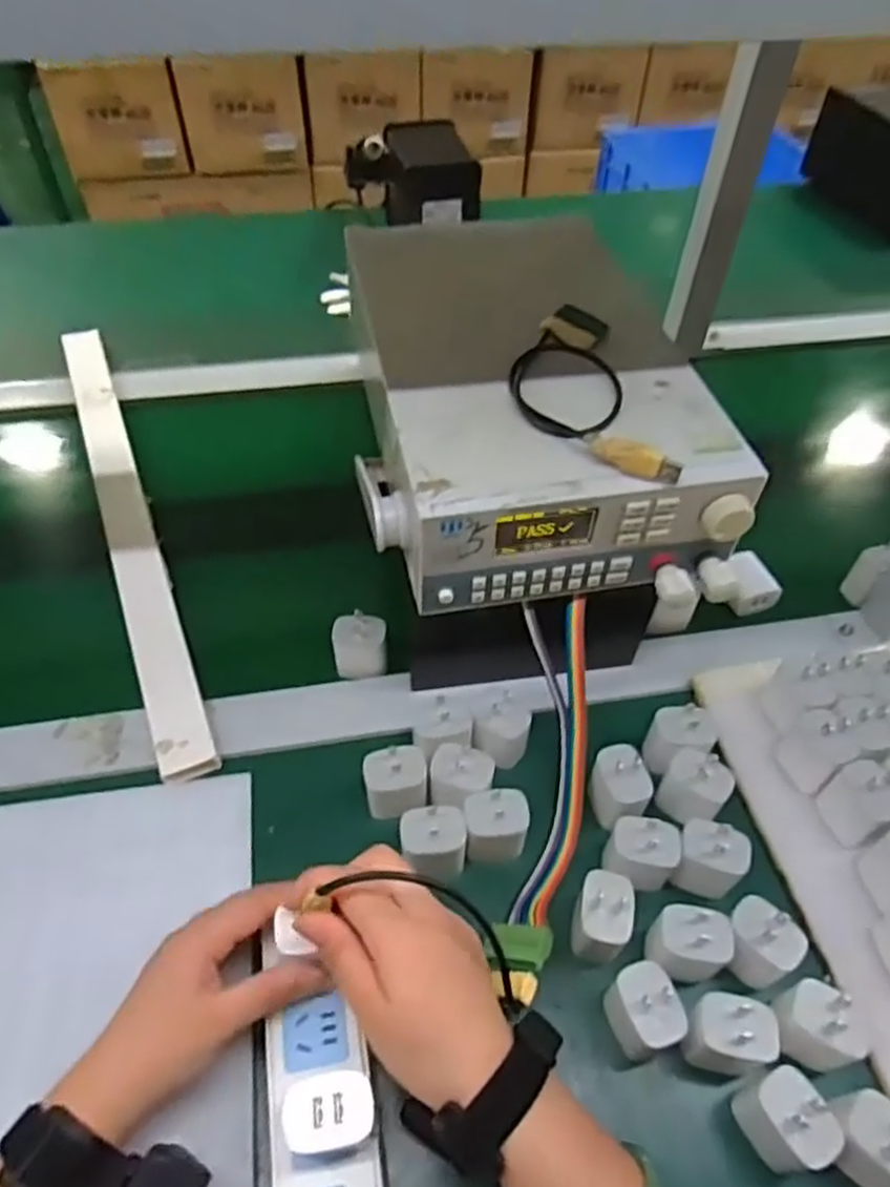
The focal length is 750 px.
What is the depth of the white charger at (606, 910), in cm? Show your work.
Opposite edges: (615, 873), (592, 963)
Actual span ≈ 5.6 cm
Span in the image = √((615 − 592)² + (963 − 873)²) = 93 px
Depth = focal length × actual span / span in the image = 750 × 5.6 / 93 = 45.2 cm
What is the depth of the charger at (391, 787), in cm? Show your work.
Opposite edges: (396, 745), (396, 819)
Actual span ≈ 5.0 cm
Span in the image = 819 − 745 = 74 px
Depth = focal length × actual span / span in the image = 750 × 5.0 / 74 = 50.7 cm
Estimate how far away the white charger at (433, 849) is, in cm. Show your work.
Opposite edges: (439, 805), (439, 881)
Actual span ≈ 4.8 cm
Span in the image = 881 − 805 = 76 px
Depth = focal length × actual span / span in the image = 750 × 4.8 / 76 = 47.4 cm
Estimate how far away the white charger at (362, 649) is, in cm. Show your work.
Opposite edges: (357, 609), (357, 680)
Actual span ≈ 5.6 cm
Span in the image = 680 − 609 = 71 px
Depth = focal length × actual span / span in the image = 750 × 5.6 / 71 = 59.2 cm
